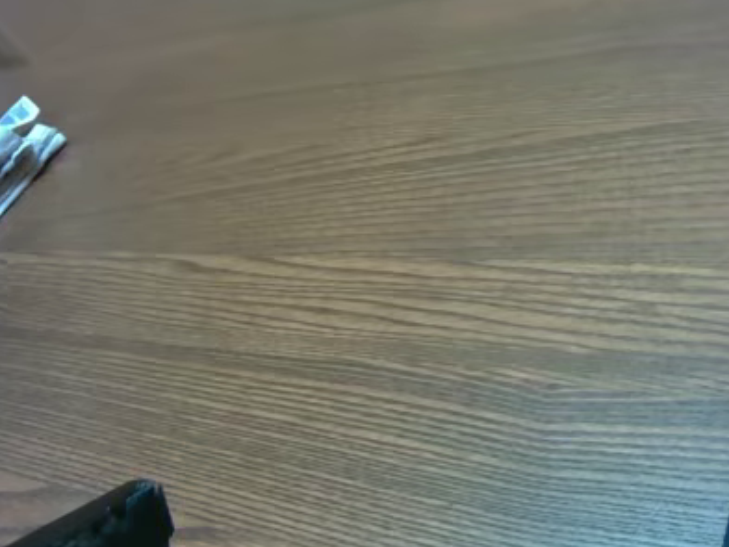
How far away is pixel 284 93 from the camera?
1.868 feet

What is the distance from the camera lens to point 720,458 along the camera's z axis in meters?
0.20

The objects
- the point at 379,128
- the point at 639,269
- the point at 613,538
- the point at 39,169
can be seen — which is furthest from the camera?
the point at 39,169

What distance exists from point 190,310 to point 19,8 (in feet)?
2.32

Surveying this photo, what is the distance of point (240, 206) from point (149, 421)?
177 millimetres

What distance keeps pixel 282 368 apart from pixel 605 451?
0.17m

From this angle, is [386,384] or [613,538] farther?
[386,384]

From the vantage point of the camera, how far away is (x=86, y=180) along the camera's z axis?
58.5cm

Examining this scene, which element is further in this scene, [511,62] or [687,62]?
[511,62]

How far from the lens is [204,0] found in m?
0.75

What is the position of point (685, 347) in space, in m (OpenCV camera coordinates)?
(0.137, 0.032, 0.240)

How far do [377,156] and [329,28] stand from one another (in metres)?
0.28

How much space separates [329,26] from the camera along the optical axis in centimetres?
65.1

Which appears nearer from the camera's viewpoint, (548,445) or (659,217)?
(548,445)

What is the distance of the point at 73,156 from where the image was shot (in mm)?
639

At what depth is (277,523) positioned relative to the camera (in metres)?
0.26

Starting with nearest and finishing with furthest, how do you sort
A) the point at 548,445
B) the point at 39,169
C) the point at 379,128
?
the point at 548,445 < the point at 379,128 < the point at 39,169

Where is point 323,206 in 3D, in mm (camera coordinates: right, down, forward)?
(-25, -45, 415)

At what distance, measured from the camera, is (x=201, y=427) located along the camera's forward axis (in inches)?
12.38

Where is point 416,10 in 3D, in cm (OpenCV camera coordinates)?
(5.4, -26.2, 60.4)

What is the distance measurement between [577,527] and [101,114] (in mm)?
663

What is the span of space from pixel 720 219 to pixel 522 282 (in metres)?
0.10

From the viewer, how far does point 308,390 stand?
1.000ft
